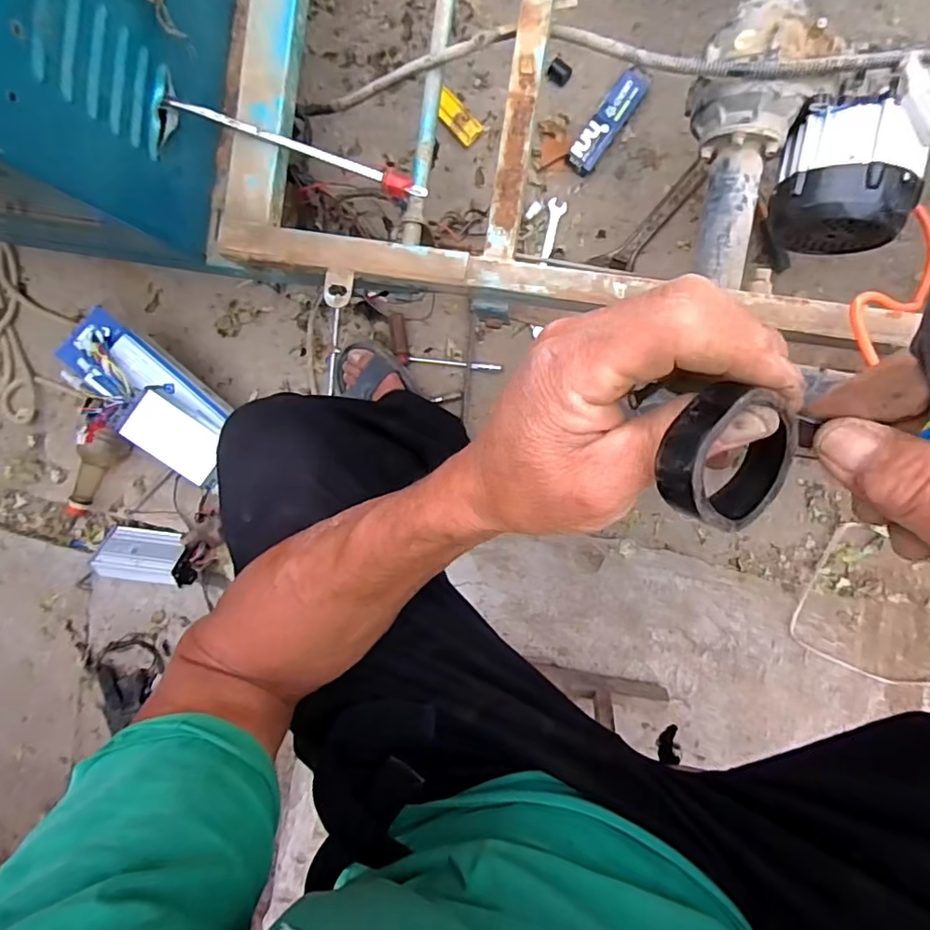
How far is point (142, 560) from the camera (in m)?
0.959
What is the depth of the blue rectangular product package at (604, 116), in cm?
82.7
